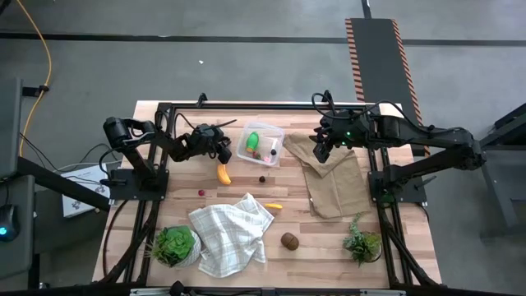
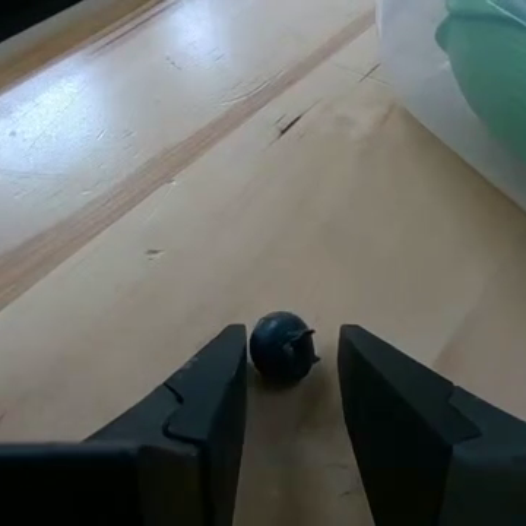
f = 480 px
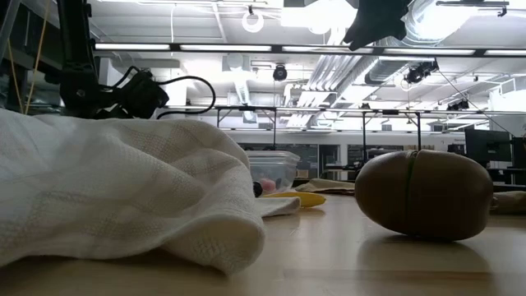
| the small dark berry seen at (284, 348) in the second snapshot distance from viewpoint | 105 mm. |
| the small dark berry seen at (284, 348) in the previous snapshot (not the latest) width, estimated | 16 mm. |
